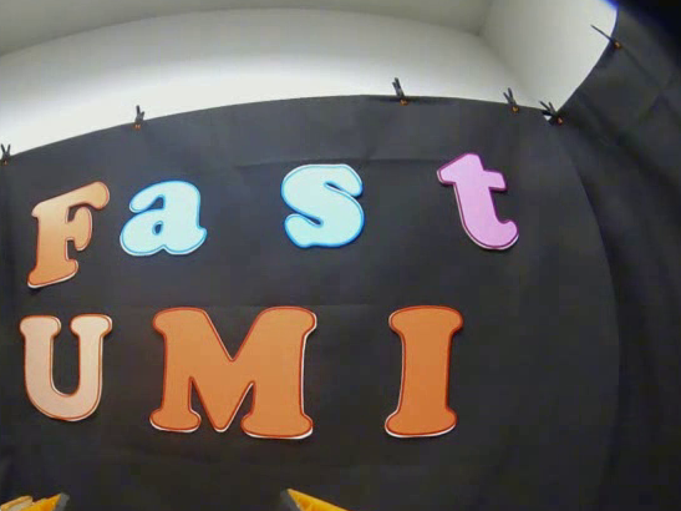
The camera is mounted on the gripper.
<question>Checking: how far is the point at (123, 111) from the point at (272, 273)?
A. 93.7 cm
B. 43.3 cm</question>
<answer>A</answer>
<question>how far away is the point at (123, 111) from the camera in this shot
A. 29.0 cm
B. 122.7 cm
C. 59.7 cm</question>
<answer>B</answer>
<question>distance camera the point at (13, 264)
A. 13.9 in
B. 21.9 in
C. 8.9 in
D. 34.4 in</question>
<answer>D</answer>
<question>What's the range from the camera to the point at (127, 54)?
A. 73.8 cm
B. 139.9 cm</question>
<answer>B</answer>
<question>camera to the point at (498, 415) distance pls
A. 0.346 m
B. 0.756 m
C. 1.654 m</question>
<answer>B</answer>
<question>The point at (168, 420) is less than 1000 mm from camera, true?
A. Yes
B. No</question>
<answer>A</answer>
